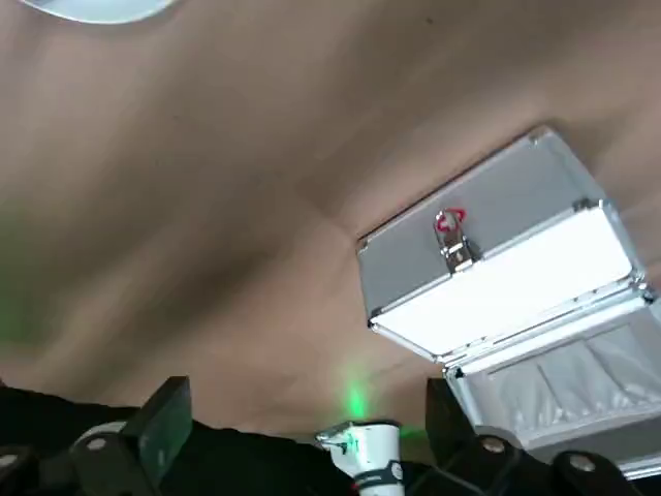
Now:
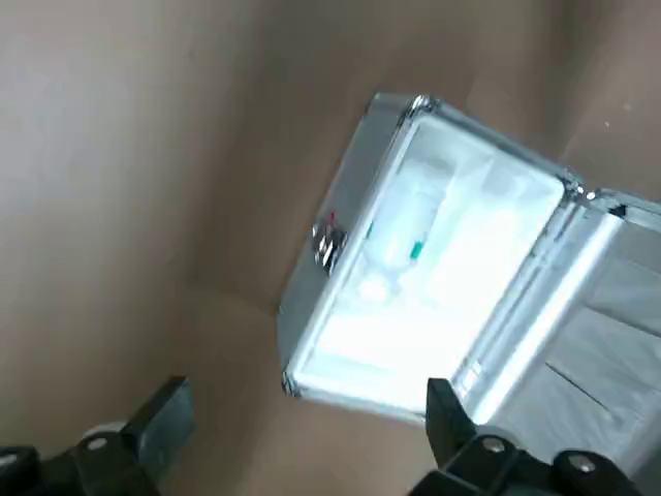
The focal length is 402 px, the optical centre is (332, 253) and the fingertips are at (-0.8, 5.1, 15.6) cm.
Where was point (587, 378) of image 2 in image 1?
[557, 384]
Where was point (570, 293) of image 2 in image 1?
[578, 329]
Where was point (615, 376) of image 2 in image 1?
[577, 393]
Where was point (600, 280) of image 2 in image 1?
[604, 333]
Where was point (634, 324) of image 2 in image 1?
[608, 372]
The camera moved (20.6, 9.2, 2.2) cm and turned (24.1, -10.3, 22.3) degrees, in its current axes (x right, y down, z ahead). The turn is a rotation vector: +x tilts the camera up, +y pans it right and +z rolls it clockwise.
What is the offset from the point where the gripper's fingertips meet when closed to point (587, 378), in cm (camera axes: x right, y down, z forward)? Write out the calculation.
Same point in image 1: (557, 384)
Lens distortion: small
Corrected for the turn = (557, 384) rotated by (-24.1, 10.3, -22.3) degrees = (823, 486)
Disparity in x = 823 - 587 = 236 px
Pixels from centre = 823 - 332 = 491 px
Depth = (focal length * move right - pixels from centre * move ahead) / disparity = (402 * 20.6 - 491 * 2.2) / 236 = (8281.2 - 1080.2) / 236 = 7201 / 236 = 30.5 cm
Right of the camera: about 19.6 cm
Down from the camera: about 9.6 cm
Offset = (right, down, depth) - fingertips = (19.6, 9.6, 30.5) - (-0.8, 5.1, 15.6) = (20.4, 4.5, 14.9) cm
If I closed now, would that point be between the fingertips? no
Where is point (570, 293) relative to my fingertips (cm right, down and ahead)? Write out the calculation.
Same point in image 1: (578, 329)
Lens distortion: small
Corrected for the turn = (578, 329) rotated by (-24.1, 10.3, -22.3) degrees = (790, 398)
Disparity in x = 790 - 570 = 220 px
Pixels from centre = 790 - 332 = 458 px
Depth = (focal length * move right - pixels from centre * move ahead) / disparity = (402 * 20.6 - 458 * 2.2) / 220 = (8281.2 - 1007.6) / 220 = 7273.6 / 220 = 33.1 cm
Right of the camera: about 19.9 cm
Down from the camera: about 3.3 cm
Offset = (right, down, depth) - fingertips = (19.9, 3.3, 33.1) - (-0.8, 5.1, 15.6) = (20.7, -1.8, 17.5) cm
If I closed now, would that point be between the fingertips? no
